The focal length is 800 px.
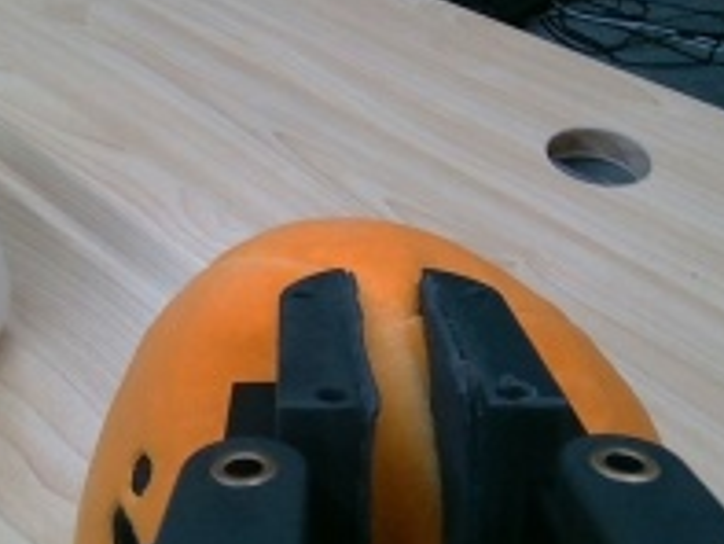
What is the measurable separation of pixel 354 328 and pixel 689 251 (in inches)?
11.44

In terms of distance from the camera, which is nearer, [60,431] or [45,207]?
[60,431]

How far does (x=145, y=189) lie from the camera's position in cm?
36.1

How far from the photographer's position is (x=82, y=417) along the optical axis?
0.876ft

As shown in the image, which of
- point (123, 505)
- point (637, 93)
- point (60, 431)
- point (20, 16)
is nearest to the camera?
point (123, 505)

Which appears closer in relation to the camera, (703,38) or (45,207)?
(45,207)

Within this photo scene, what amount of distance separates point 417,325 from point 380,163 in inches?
11.05

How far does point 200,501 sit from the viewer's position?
0.209 ft

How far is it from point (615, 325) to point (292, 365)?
9.98 inches

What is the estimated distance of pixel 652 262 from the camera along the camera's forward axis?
1.118 ft

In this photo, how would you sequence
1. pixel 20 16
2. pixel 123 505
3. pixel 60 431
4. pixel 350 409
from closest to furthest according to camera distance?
pixel 350 409 < pixel 123 505 < pixel 60 431 < pixel 20 16

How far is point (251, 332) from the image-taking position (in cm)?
12.1

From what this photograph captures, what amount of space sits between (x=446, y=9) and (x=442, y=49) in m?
0.056

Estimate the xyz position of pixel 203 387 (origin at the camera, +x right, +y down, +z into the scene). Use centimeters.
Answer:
(-2.3, 1.7, 11.4)

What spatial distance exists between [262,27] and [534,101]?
6.68 inches

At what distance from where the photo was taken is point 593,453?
72 millimetres

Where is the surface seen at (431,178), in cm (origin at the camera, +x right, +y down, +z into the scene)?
(3.2, -4.4, 37.7)

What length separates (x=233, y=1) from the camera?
20.04 inches

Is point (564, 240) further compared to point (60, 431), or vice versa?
point (564, 240)

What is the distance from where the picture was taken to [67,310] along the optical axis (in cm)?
30.3

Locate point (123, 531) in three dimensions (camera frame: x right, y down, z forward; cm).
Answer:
(-3.5, 3.7, 11.3)

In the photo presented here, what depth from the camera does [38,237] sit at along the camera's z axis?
0.334 m

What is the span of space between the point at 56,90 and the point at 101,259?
0.476ft
